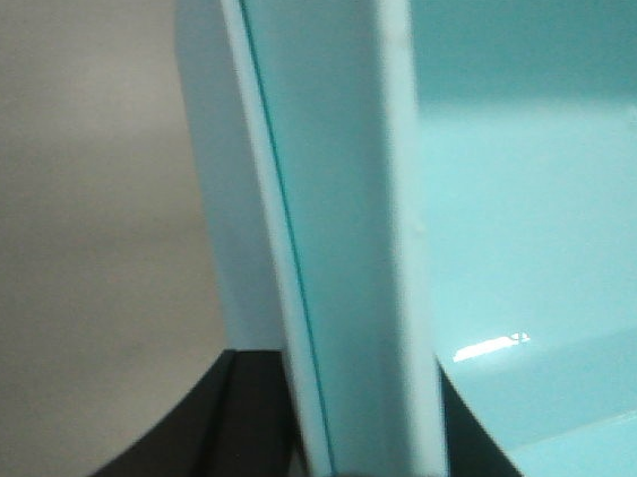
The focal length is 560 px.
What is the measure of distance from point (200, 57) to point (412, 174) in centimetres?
11.7

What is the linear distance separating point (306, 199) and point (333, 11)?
2.9cm

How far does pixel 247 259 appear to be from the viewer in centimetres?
14.4

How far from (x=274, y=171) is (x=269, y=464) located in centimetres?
4.8

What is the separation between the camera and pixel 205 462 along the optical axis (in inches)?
2.80

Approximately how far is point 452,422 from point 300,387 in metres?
0.022

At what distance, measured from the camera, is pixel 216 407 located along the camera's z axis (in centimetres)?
8.5

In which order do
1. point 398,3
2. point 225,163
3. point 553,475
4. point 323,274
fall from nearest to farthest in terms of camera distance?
point 398,3
point 323,274
point 225,163
point 553,475

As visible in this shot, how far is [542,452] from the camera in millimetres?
218

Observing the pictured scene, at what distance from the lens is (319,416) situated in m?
0.082

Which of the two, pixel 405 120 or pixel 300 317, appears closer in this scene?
pixel 405 120

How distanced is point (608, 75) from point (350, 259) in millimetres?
195

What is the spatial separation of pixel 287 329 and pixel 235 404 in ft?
0.044

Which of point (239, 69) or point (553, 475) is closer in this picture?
point (239, 69)

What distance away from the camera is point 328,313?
83 mm

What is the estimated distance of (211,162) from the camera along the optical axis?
0.672 feet

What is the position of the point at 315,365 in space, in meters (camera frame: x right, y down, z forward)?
(-0.001, 0.019, 0.084)

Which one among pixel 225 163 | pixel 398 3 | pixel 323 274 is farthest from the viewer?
pixel 225 163

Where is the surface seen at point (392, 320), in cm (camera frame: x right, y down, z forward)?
(0.9, 1.0, 6.8)

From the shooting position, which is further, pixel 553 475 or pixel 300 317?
pixel 553 475

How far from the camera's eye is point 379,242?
2.67 inches

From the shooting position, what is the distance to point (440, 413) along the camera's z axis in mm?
72

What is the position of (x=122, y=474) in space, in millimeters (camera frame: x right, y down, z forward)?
(-24, 28, 69)
